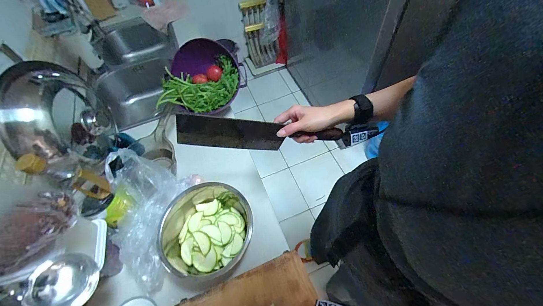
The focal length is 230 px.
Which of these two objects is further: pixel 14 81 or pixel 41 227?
pixel 14 81

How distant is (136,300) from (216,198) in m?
0.28

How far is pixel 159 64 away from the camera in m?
1.09

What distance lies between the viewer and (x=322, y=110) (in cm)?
43.7

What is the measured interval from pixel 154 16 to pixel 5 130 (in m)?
0.99

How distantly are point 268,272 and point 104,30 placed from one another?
1.38 metres

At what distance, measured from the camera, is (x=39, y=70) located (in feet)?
1.81

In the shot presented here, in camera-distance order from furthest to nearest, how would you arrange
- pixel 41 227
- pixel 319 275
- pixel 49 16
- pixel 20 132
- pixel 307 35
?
pixel 307 35 > pixel 319 275 > pixel 49 16 > pixel 20 132 > pixel 41 227

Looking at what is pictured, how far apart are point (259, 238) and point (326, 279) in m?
0.79

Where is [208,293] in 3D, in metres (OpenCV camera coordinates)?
(-0.140, 0.313, 0.513)

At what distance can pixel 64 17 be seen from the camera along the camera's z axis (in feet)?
2.48

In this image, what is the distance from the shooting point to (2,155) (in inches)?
21.55

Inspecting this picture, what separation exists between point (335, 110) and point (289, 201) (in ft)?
3.59

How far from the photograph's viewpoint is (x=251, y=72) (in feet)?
6.32

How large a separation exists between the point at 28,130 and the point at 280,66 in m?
1.73

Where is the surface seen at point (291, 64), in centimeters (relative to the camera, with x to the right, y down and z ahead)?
(17.0, -76.3, 197.1)

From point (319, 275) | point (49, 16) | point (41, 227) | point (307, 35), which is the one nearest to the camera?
point (41, 227)

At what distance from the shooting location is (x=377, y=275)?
1.307ft

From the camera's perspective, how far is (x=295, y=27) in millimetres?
1737

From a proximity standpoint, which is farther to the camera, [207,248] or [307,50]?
[307,50]

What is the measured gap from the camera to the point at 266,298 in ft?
1.64

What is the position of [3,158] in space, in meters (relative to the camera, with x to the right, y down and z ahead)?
(-0.640, 0.012, 0.548)

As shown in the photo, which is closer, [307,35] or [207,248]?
[207,248]
